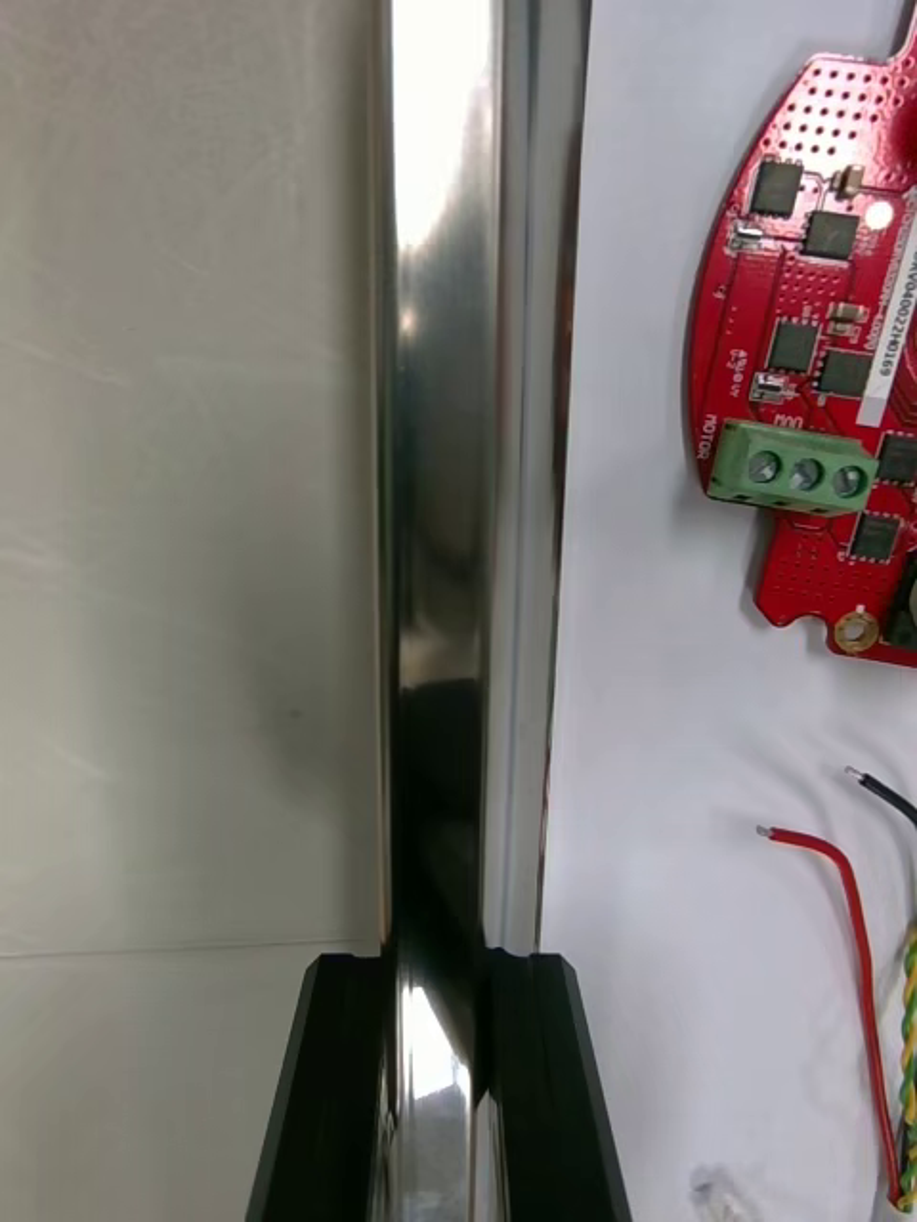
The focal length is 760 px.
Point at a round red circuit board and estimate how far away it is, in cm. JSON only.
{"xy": [812, 380], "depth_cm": 10.7}
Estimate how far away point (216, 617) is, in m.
0.112
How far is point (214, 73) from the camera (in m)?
0.092
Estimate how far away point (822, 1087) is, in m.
0.149
